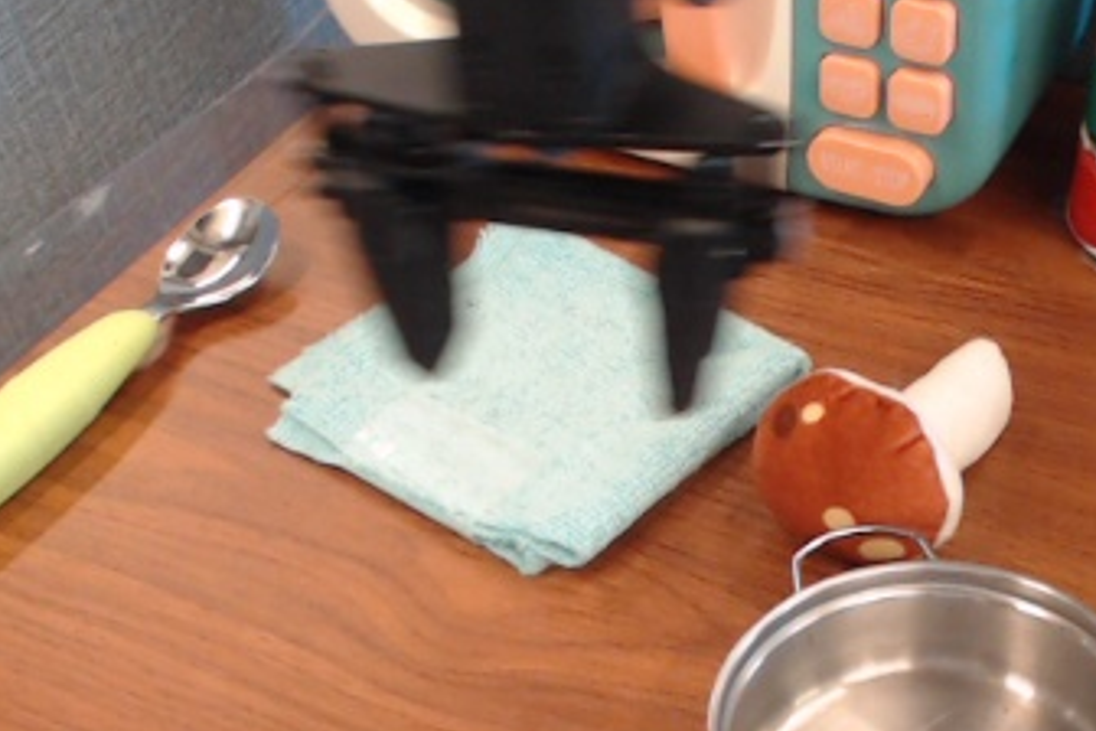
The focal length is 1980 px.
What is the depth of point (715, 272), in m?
0.393
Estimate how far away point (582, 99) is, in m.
0.376
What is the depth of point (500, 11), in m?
0.366
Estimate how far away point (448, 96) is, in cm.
38.9
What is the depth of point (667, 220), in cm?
39.2
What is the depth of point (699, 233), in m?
0.388
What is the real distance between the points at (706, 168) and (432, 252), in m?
0.067
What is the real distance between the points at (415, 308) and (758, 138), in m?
0.086
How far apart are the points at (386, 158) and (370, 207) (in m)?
0.010
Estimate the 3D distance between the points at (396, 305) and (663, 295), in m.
0.060
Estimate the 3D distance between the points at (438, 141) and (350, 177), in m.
0.025
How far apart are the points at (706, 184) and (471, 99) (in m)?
0.048
